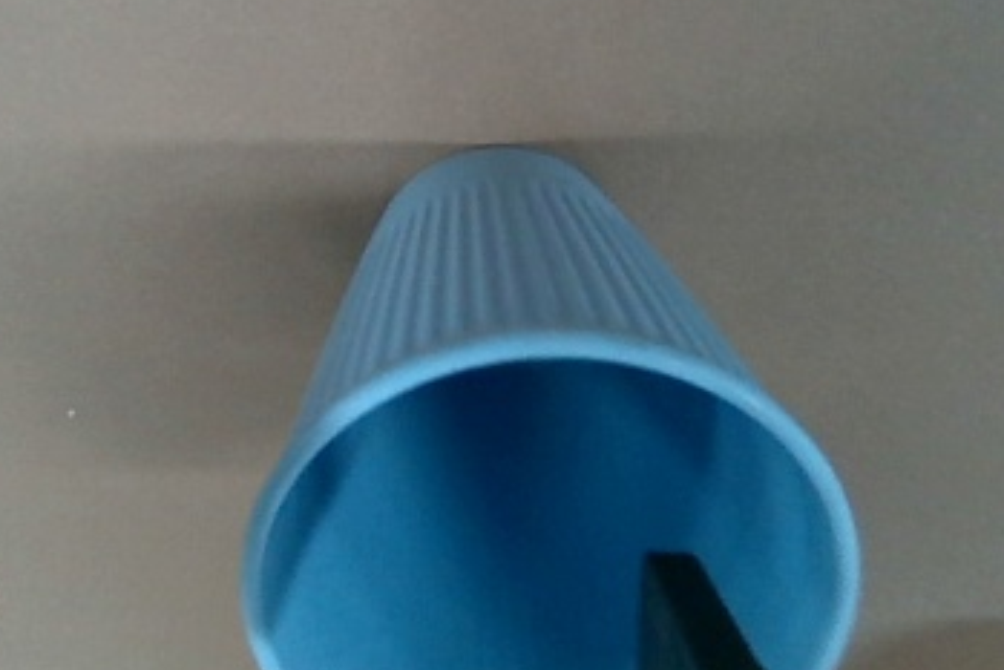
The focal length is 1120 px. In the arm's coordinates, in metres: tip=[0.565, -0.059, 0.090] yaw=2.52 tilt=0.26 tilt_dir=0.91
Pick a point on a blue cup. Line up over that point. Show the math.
Blue cup: pixel (458, 613)
Going straight down, the gripper lands at: (310, 617)
Error right in the picture ~ 0.023 m
Error up in the picture ~ -0.022 m
Picture right, in the arm's axes = (cos(yaw), sin(yaw)) = (cos(2.52), sin(2.52)) = (-0.813, 0.582)
Picture up, in the arm's axes = (-sin(yaw), cos(yaw)) = (-0.582, -0.813)
Move = error right * picture right + error up * picture up = 0.023 * (-0.813, 0.582) + (-0.022) * (-0.582, -0.813) = (-0.006, 0.031) m
Goal = tip + move = (0.565, -0.059) + (-0.006, 0.031) = (0.559, -0.028) m
Length of the move = sqrt((-0.006)**2 + 0.031**2) = 0.032 m
Lined up before the move (within 0.02 m)? 0.032 >= 0.02, so no
